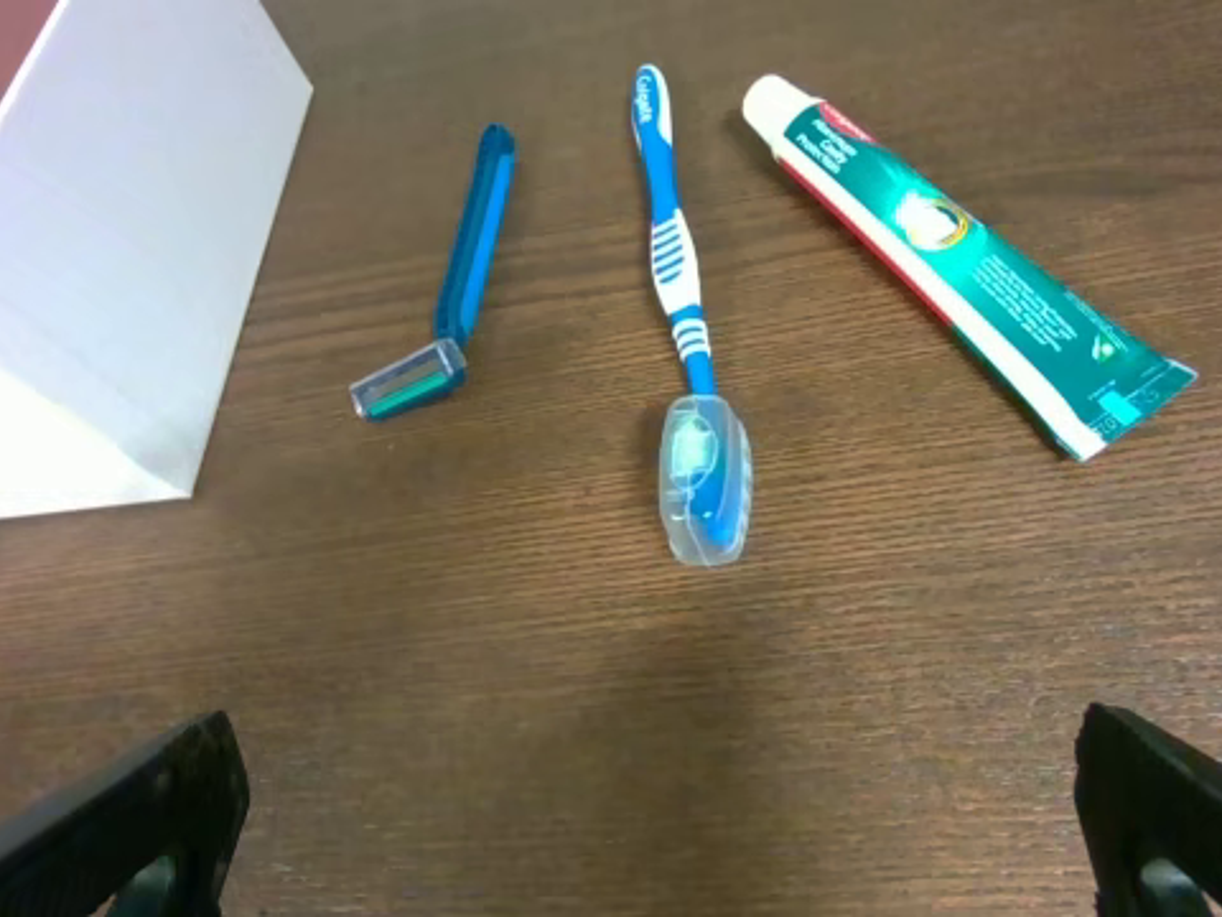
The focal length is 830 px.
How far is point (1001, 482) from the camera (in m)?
0.193
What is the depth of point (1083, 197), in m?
0.230
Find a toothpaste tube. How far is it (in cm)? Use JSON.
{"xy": [1090, 380], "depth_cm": 19.1}
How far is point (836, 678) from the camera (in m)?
0.179
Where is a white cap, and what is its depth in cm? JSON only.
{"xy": [775, 100], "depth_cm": 24.3}
